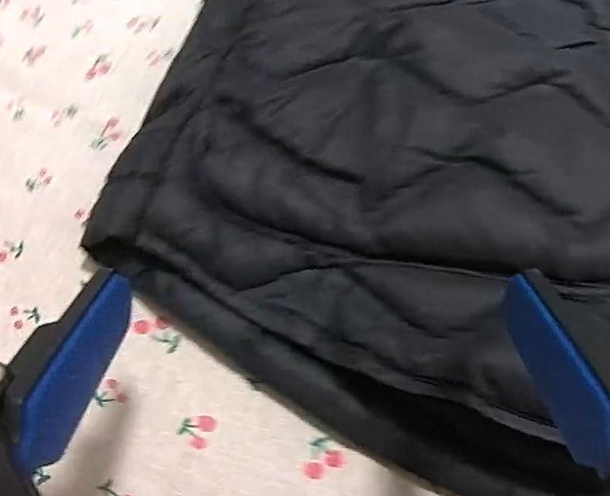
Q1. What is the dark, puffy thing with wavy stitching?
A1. A quilted garment, likely a jacket

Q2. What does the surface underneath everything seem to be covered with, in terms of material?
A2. Woven fabric, perhaps cotton

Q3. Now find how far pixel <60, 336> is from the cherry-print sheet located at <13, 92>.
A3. 228mm

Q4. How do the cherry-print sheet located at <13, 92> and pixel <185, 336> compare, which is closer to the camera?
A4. Pixel <185, 336>

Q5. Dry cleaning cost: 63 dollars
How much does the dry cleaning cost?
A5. 63 dollars

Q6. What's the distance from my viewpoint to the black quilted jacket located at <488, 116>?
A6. 210mm

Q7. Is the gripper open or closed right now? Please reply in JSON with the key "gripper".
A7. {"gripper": "open"}

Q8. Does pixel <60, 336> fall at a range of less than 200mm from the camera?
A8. Yes

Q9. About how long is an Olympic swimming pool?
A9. 50 metres

